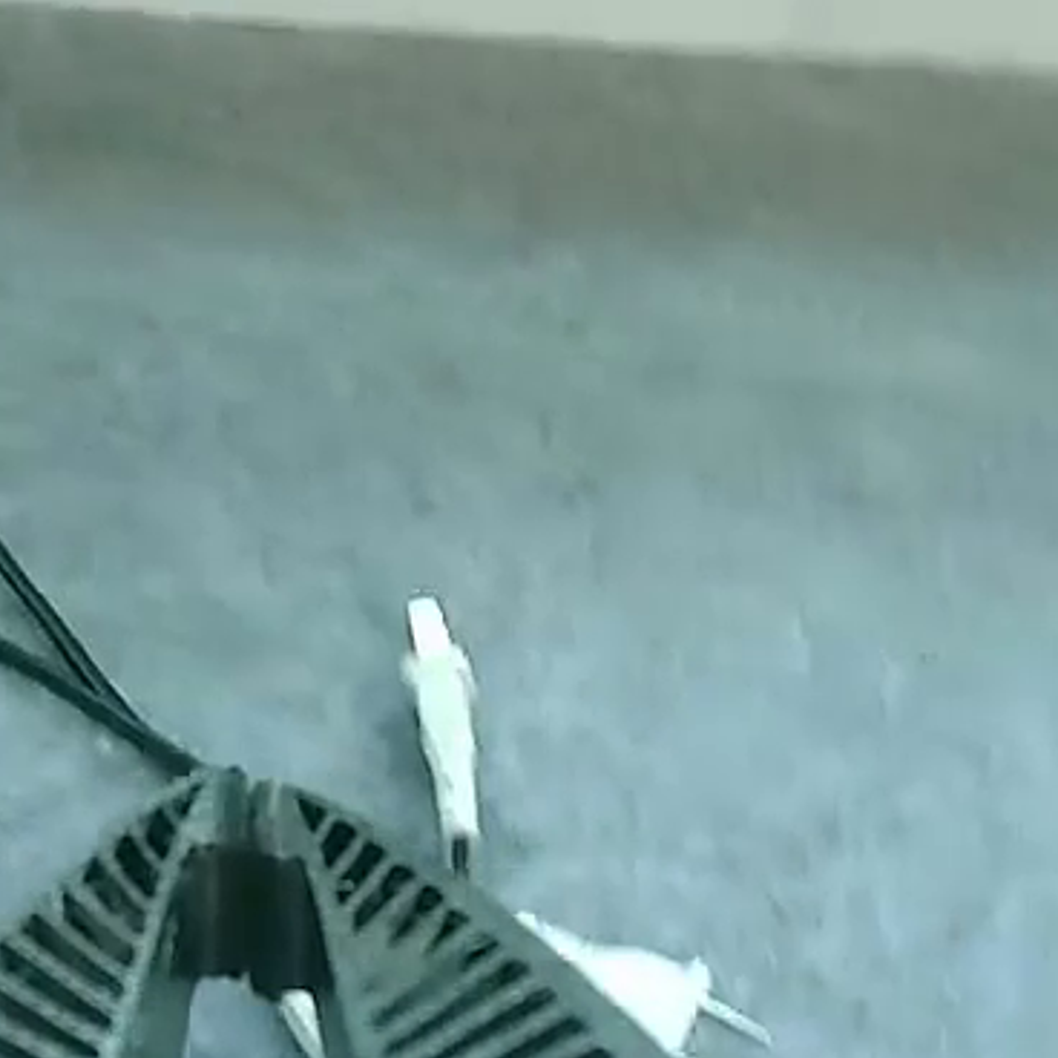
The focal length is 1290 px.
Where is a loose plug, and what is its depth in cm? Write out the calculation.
Pixel: (435, 697)
Endpoints: (419, 596), (477, 839)
Size in pixels = sqrt((477 - 419)^2 + (839 - 596)^2) = 250 px
Actual size ≈ 5.7 cm
Depth = focal length * actual size / size in pixels = 1290 * 5.7 / 250 = 29.4 cm
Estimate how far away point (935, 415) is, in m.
0.361
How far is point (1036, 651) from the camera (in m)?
0.317
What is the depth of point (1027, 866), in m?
0.283
